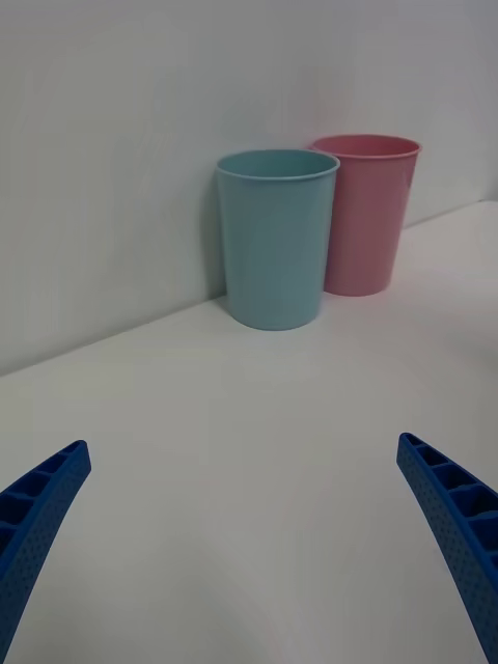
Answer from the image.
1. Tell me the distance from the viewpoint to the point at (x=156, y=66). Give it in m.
around 0.484 meters
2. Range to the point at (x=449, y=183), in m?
around 0.939 meters
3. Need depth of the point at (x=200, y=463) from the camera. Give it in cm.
around 42.5 centimeters
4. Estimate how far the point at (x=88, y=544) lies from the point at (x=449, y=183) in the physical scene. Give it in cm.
around 99.8 centimeters
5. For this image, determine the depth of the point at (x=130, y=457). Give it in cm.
around 43.4 centimeters
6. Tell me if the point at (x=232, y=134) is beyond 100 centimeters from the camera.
no
